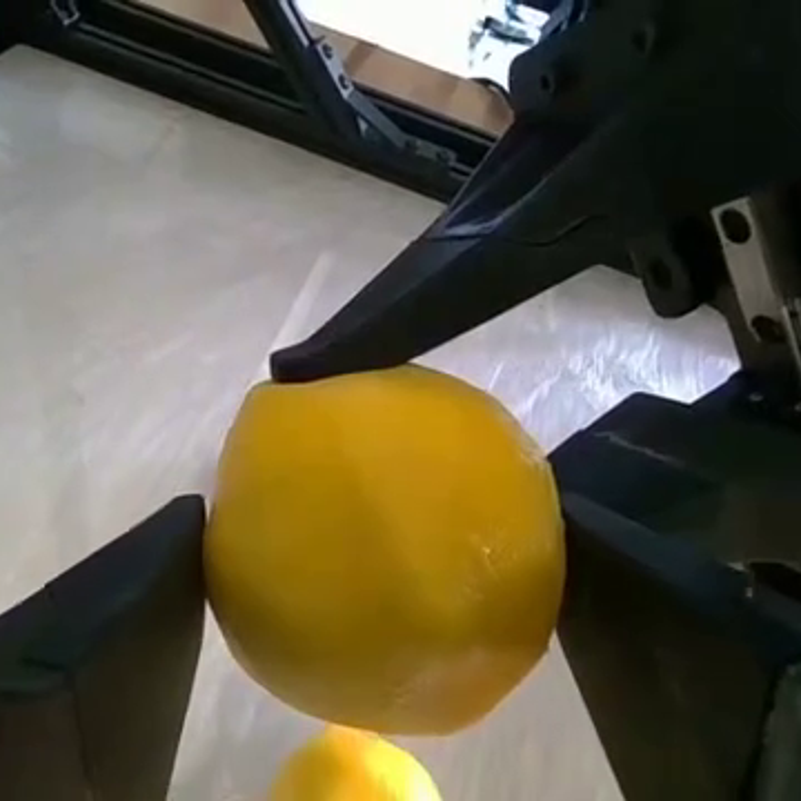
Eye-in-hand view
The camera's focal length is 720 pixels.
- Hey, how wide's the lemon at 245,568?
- My estimate is 4.6 cm.
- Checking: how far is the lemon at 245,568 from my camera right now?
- I'd estimate 9.1 cm.
